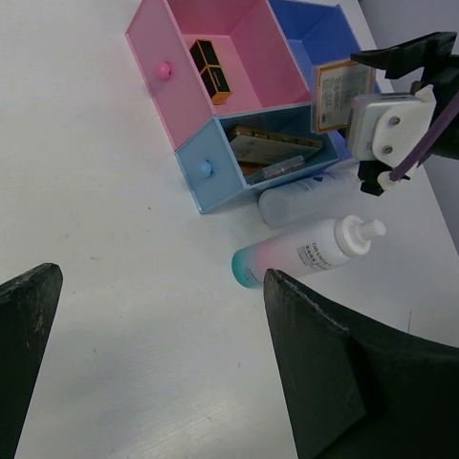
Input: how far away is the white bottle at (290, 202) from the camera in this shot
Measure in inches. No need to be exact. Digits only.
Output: 16
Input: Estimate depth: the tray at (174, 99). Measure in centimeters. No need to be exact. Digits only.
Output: 38
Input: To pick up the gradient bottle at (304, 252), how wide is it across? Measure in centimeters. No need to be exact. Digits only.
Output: 4
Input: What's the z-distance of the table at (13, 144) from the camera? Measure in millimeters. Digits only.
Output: 321
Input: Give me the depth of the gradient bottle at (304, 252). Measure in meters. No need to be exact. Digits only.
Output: 0.32
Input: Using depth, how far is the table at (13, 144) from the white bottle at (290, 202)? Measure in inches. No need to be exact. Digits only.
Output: 11
